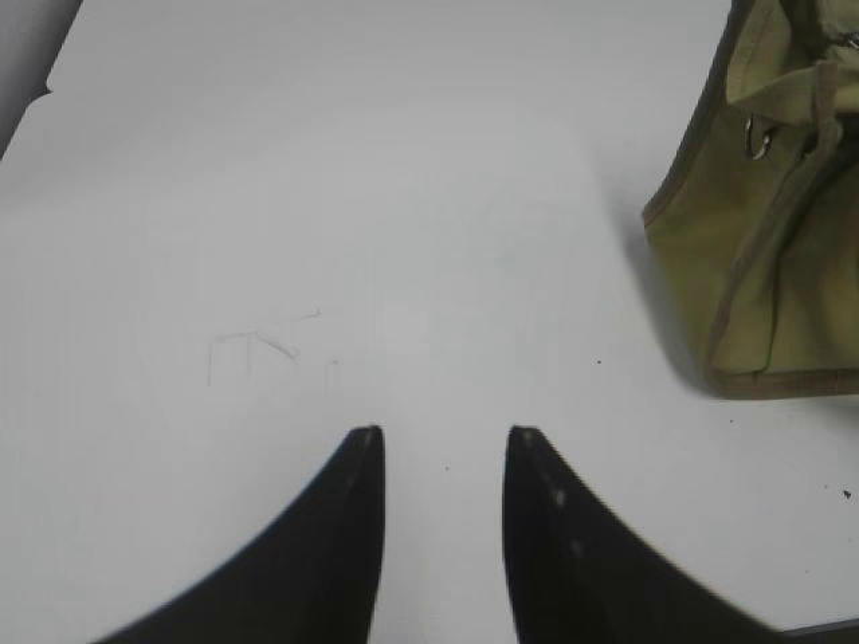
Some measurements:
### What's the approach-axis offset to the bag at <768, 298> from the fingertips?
The bag at <768, 298> is 23.0 cm ahead.

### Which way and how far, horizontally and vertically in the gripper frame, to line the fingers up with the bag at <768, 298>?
It's 17.5 cm to the right and 4.9 cm down.

